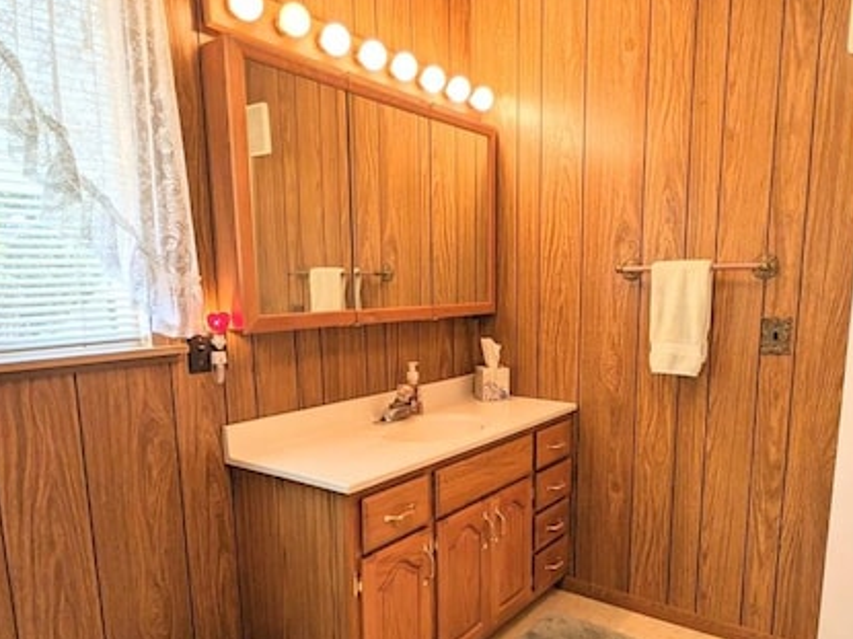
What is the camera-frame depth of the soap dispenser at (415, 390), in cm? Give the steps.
Edges: (412, 361), (416, 413)
Actual span across the view: about 20.1 cm
Span in pixels = sqrt((416 - 412)^2 + (413 - 361)^2) = 52 px
Focal length: about 640 px
Depth = focal length * actual span / span in pixels = 640 * 20.1 / 52 = 247.4 cm
